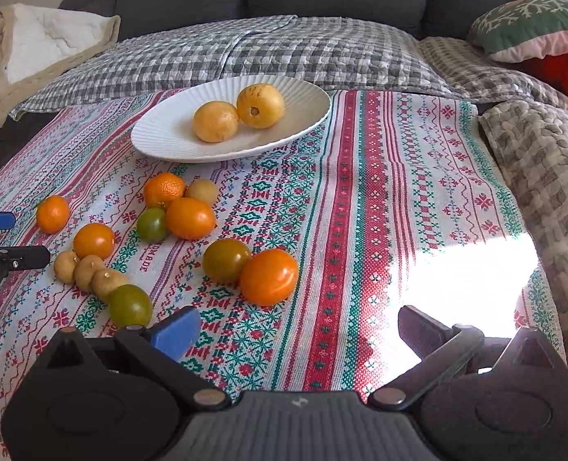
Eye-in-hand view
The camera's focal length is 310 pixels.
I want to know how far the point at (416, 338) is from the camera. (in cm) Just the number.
10.5
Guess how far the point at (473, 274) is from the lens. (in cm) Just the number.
17.4
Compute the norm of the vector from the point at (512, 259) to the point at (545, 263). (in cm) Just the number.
4.8
